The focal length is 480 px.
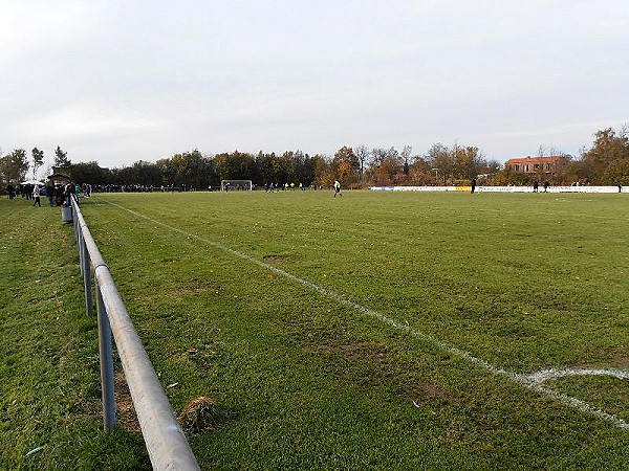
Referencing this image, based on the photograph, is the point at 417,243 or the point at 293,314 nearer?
the point at 293,314

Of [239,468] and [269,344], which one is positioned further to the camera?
[269,344]

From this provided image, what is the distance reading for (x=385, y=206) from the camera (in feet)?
98.6

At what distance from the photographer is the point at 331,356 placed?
15.3ft

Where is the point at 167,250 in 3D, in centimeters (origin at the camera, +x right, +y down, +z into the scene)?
(-360, 37, 1179)

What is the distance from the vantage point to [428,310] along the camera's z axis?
614cm

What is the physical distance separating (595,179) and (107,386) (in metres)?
90.1

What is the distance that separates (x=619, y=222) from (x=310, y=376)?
18546mm

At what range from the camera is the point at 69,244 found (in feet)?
43.7

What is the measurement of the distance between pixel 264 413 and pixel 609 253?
1014 centimetres

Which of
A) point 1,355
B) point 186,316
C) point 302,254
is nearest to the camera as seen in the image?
point 1,355

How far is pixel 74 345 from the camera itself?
502cm

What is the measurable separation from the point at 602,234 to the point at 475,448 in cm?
1372

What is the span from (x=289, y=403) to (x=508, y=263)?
7152 millimetres

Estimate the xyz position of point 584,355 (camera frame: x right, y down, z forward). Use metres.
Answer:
(2.59, 1.15, 4.64)

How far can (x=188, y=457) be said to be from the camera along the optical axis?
120 cm

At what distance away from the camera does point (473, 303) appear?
6508 millimetres

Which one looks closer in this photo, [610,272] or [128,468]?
[128,468]

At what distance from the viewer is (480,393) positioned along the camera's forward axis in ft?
12.7

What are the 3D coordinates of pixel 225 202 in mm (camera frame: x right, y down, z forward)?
(-6966, -2597, 37938)

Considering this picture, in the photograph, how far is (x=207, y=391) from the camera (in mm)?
3916

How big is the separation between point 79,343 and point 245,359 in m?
1.88

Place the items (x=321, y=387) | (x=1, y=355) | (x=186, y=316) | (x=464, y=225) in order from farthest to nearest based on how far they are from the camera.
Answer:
(x=464, y=225) > (x=186, y=316) > (x=1, y=355) > (x=321, y=387)
